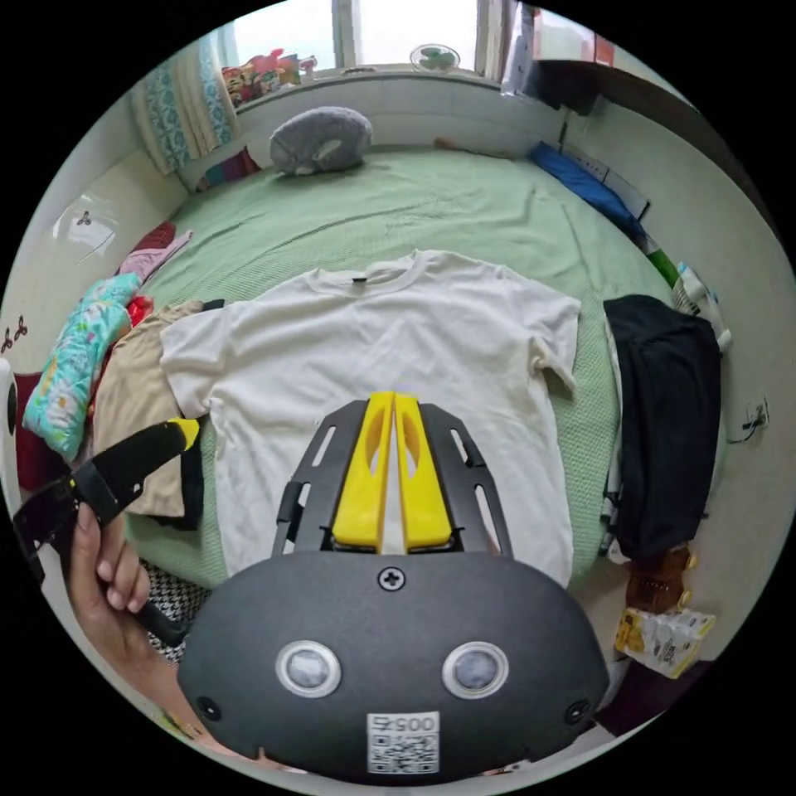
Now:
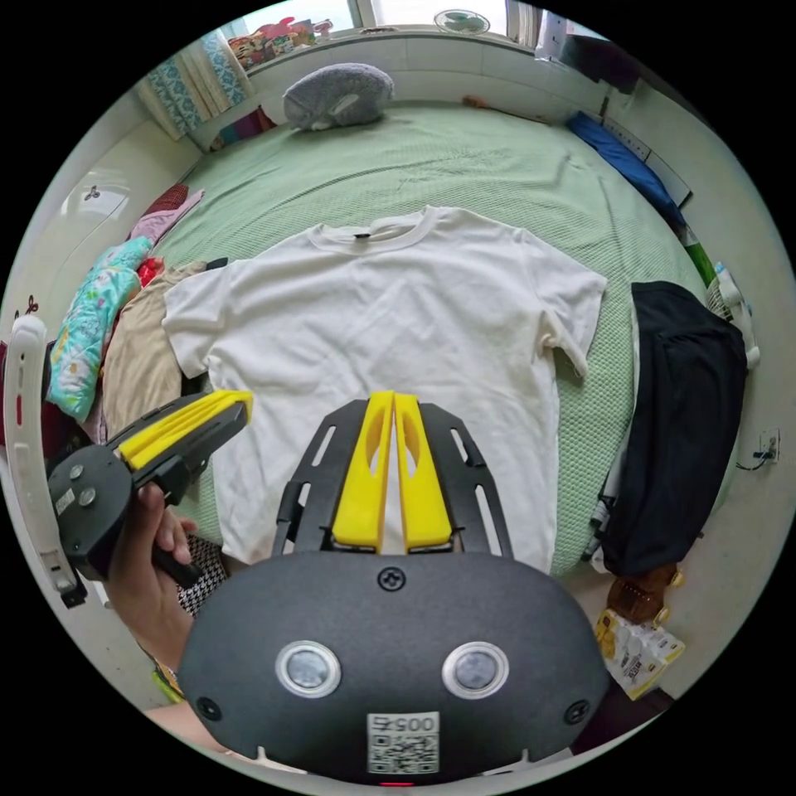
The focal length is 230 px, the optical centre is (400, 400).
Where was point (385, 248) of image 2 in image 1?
[382, 291]
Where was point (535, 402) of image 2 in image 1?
[534, 418]
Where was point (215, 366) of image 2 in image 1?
[217, 407]
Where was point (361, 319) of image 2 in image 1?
[366, 358]
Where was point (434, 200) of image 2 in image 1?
[420, 244]
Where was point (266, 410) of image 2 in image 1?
[275, 452]
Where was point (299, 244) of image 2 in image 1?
[297, 287]
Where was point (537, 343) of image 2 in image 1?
[529, 366]
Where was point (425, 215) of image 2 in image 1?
[415, 259]
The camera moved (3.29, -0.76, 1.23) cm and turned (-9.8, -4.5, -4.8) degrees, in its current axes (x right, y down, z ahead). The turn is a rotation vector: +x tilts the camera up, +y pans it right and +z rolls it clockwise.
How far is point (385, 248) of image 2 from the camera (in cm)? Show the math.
Same point in image 1: (382, 291)
Lens distortion: too large to triangulate
Depth: about 27.4 cm
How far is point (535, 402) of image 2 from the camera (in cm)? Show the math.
Same point in image 1: (534, 418)
Lens distortion: too large to triangulate
Depth: about 22.1 cm
